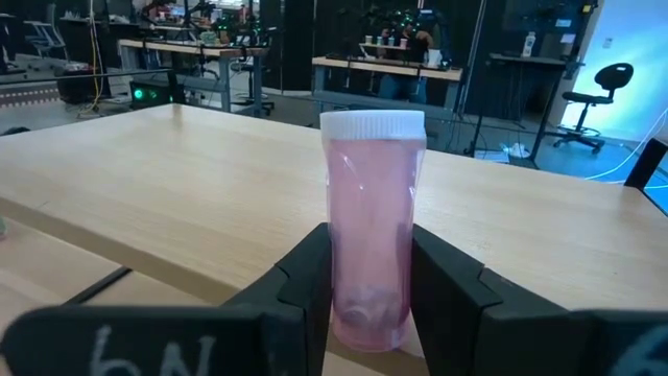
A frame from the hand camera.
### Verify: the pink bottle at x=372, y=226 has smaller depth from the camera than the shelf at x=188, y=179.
Yes.

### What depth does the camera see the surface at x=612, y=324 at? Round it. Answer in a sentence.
The surface at x=612, y=324 appears at a camera distance of 3 centimeters.

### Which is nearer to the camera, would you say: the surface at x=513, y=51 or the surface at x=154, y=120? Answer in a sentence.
Of the surface at x=513, y=51 and the surface at x=154, y=120, the shallower in depth is the surface at x=154, y=120.

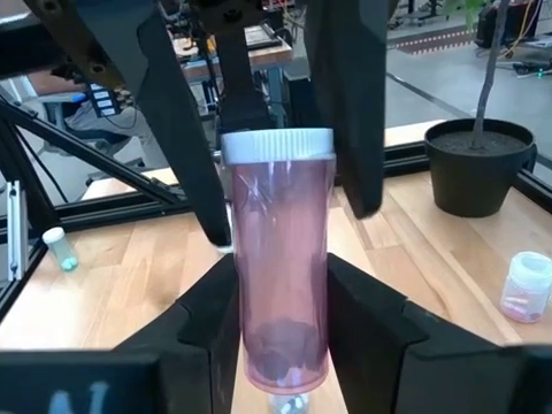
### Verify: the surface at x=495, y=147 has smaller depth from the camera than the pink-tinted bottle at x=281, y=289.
No.

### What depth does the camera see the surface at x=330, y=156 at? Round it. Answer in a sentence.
The surface at x=330, y=156 appears at a camera distance of 9 centimeters.

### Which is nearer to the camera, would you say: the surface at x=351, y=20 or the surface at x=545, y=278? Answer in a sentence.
Of the surface at x=351, y=20 and the surface at x=545, y=278, the shallower in depth is the surface at x=351, y=20.

